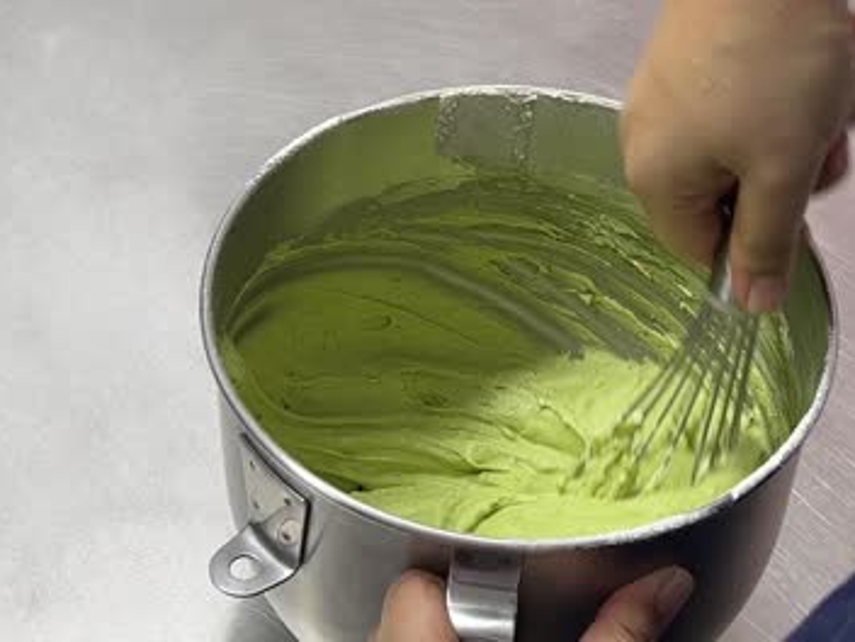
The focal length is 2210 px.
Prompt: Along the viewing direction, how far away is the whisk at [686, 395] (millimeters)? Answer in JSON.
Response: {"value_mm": 939}

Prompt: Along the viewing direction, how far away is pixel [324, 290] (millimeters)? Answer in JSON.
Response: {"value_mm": 953}

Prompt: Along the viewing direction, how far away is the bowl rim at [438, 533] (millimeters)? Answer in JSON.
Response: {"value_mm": 746}

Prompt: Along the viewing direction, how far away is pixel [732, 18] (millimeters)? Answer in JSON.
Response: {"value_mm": 777}

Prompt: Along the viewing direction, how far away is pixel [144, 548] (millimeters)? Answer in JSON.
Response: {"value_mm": 963}

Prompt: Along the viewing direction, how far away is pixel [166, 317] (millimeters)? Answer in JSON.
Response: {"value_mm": 1041}

